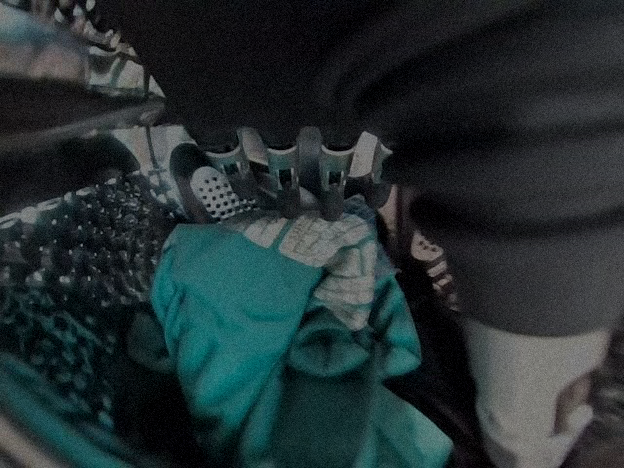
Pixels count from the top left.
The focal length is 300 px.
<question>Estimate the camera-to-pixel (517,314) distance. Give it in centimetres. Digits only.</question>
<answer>7.3</answer>
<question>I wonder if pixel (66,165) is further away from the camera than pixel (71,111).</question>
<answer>Yes</answer>
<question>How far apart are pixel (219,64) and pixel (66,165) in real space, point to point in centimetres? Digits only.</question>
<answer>11.3</answer>
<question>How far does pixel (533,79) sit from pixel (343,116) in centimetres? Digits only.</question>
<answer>3.3</answer>
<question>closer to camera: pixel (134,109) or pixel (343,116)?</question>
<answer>pixel (343,116)</answer>
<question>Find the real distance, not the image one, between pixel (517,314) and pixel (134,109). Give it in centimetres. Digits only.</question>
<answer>14.9</answer>
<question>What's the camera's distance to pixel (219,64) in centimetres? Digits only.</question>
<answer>5.7</answer>
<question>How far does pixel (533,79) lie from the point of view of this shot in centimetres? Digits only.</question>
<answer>4.3</answer>
